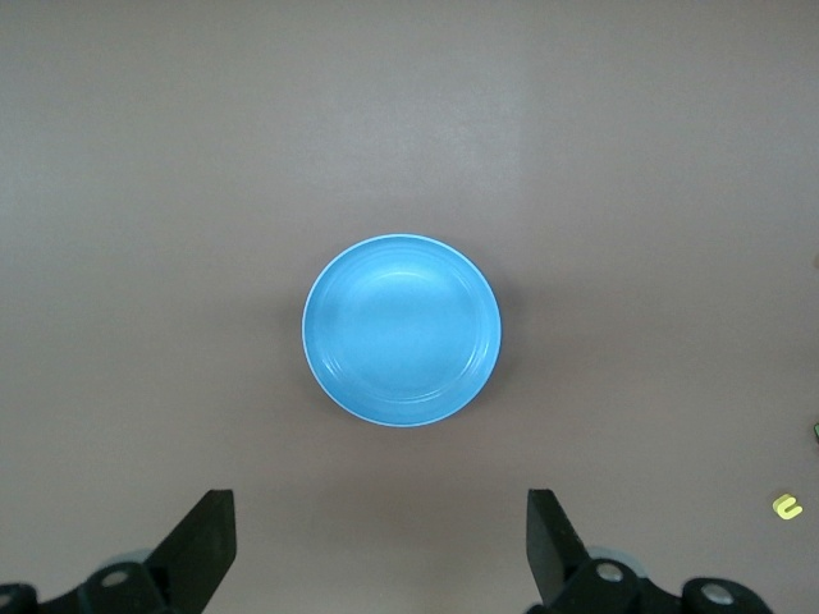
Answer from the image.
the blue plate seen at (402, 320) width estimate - 19.8 cm
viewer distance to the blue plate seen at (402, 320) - 51.5 cm
